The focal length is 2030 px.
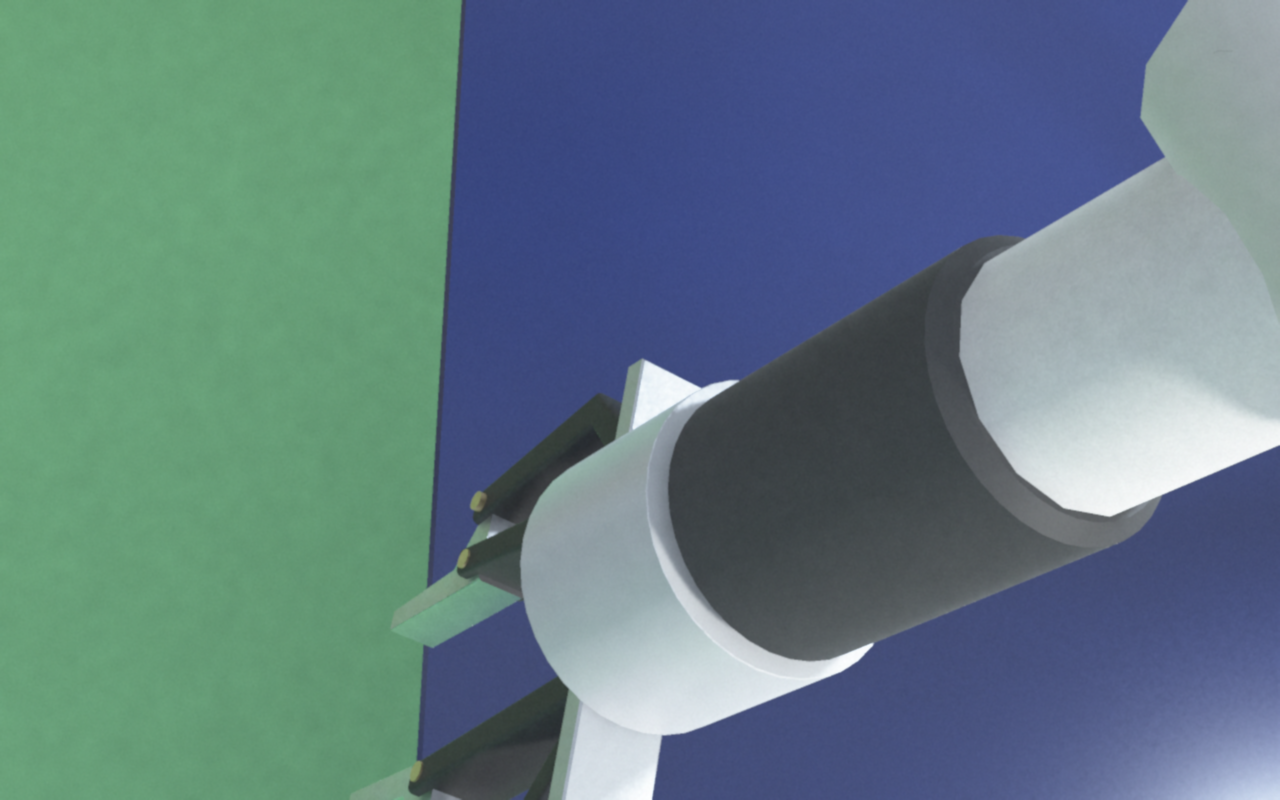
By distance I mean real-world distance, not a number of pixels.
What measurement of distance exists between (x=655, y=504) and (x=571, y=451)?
90mm

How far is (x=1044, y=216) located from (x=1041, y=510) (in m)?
0.476

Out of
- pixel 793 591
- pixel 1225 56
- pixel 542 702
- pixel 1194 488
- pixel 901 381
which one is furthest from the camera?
pixel 1194 488

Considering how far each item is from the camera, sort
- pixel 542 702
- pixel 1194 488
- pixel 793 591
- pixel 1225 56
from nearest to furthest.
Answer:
pixel 1225 56
pixel 793 591
pixel 542 702
pixel 1194 488

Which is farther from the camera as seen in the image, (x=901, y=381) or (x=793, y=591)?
(x=793, y=591)

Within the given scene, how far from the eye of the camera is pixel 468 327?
2.382 feet

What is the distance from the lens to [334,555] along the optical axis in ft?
4.477

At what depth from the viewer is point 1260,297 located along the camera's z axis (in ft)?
0.857

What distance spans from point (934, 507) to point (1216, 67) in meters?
0.082

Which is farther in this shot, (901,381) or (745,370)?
(745,370)

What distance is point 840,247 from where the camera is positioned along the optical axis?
750 millimetres

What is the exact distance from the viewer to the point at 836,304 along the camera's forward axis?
73.7 centimetres

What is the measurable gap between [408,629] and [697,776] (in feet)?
0.618

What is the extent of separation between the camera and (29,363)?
1430 millimetres

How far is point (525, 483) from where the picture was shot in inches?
17.84

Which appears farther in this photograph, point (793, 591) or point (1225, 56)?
point (793, 591)

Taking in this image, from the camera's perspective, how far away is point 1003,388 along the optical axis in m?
0.295

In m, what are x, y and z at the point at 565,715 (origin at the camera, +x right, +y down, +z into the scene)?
(-0.014, 0.060, 0.385)

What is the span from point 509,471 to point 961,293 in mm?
175

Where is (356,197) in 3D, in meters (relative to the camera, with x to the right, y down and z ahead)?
(-0.211, -0.151, 1.513)

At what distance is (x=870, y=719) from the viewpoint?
2.155ft

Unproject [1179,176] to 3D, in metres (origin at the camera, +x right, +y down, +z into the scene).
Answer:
(0.073, -0.030, 0.274)

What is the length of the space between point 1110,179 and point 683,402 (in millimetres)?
447
